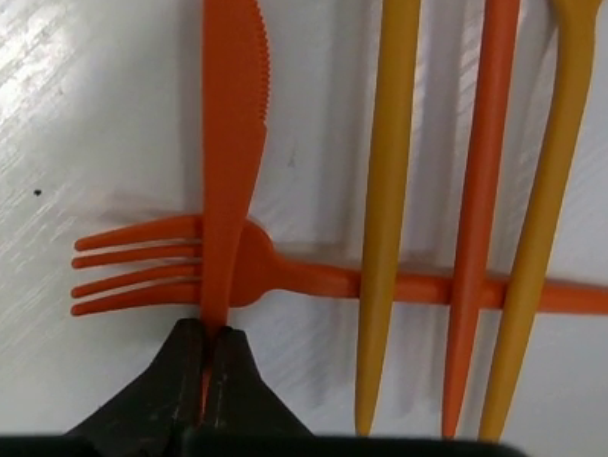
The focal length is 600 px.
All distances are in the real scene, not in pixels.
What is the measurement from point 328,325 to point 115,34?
8.7cm

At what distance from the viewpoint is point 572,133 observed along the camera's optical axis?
15.0 cm

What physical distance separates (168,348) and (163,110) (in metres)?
0.050

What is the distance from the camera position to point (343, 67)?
0.442ft

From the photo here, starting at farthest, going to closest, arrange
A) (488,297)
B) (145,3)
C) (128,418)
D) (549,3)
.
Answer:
(488,297) → (549,3) → (145,3) → (128,418)

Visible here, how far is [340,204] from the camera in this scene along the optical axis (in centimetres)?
14.6

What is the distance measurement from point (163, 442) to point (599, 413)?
6.68 inches

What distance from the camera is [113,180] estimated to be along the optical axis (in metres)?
0.129

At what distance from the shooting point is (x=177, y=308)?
14.4cm

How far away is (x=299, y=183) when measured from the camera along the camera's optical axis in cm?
14.1

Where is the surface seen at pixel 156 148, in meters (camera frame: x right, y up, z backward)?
(-0.032, 0.017, -0.129)

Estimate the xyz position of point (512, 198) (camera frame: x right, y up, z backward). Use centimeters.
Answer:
(5.2, 0.7, -15.9)

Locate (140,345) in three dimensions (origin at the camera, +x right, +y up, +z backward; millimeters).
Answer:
(-41, -29, -145)

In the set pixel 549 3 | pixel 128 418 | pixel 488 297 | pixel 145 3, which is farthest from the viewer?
pixel 488 297

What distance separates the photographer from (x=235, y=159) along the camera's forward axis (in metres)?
0.129

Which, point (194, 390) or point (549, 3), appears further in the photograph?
point (549, 3)

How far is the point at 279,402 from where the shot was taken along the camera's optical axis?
3.61 inches

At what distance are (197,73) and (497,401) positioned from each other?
122mm

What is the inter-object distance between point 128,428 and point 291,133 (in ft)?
0.260

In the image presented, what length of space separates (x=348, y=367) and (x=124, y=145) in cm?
8.4

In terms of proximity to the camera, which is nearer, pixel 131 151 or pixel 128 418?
pixel 128 418

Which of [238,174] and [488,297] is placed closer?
[238,174]

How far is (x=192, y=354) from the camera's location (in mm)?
115
